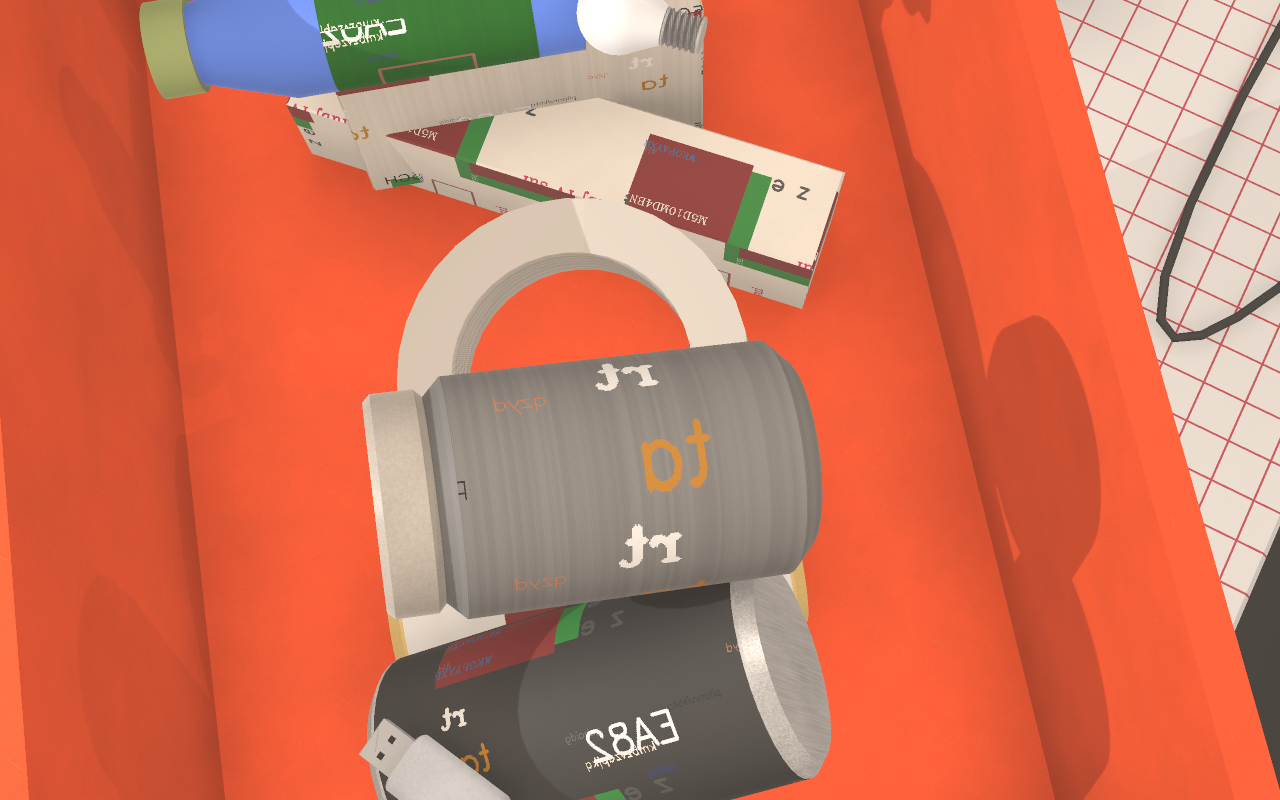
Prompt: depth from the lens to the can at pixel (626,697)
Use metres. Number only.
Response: 0.408

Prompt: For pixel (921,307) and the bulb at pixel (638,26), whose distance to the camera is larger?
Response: pixel (921,307)

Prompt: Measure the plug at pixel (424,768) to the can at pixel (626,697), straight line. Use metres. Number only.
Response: 0.059

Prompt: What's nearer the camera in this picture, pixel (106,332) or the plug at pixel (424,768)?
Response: plug at pixel (424,768)

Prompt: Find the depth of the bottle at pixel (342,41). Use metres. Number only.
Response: 0.461

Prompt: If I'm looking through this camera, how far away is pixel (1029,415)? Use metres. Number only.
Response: 0.465

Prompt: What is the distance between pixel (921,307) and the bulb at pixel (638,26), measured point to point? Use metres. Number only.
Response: 0.170

